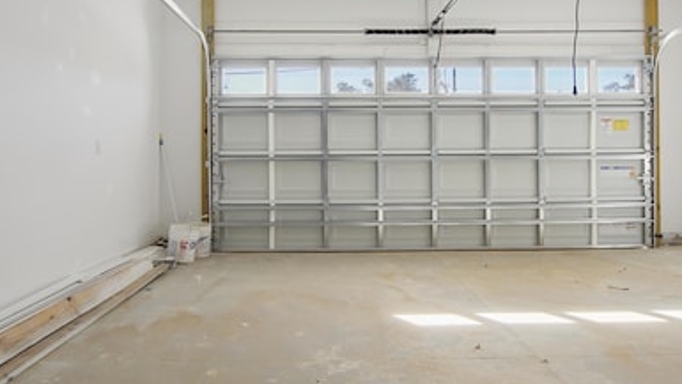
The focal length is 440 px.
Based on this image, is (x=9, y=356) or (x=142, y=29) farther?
(x=142, y=29)

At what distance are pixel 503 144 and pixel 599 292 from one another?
7.55ft

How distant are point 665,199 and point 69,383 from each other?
6.67 m

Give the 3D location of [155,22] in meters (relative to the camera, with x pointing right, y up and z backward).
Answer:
(-2.29, 2.11, -5.24)

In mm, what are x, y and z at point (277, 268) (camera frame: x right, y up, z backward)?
(-685, -798, -4840)

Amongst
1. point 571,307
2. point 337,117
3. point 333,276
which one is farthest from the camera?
point 337,117

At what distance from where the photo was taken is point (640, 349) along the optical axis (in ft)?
9.04

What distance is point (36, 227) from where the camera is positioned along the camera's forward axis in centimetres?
320

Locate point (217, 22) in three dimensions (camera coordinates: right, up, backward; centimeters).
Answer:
(-158, 218, -542)

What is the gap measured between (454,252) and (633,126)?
2.90 m

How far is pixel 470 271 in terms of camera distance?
4.63 m

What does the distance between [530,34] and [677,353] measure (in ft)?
13.5

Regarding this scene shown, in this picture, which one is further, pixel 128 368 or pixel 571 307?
pixel 571 307

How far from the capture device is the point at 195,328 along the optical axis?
10.3 ft

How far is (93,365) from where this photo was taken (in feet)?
8.53

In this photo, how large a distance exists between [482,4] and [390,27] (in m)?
1.24

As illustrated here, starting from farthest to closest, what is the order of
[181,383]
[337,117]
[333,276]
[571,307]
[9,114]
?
[337,117], [333,276], [571,307], [9,114], [181,383]

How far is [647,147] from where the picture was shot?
5628 millimetres

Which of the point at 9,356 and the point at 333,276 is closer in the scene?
the point at 9,356

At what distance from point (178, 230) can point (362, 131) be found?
8.15 ft

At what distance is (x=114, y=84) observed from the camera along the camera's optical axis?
4300mm

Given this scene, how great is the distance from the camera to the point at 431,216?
18.5 feet

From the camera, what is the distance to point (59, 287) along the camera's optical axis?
3445 millimetres
